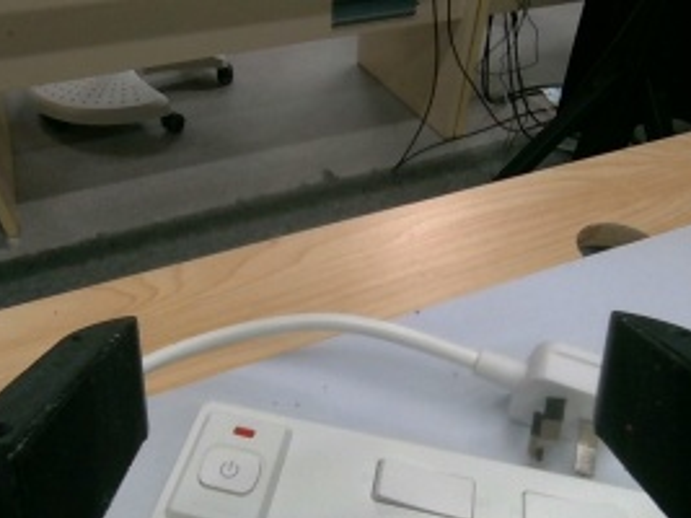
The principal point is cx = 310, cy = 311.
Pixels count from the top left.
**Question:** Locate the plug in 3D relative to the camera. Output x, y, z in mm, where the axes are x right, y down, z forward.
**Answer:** 83, 30, 192

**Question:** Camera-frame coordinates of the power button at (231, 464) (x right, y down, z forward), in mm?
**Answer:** -25, 47, 173

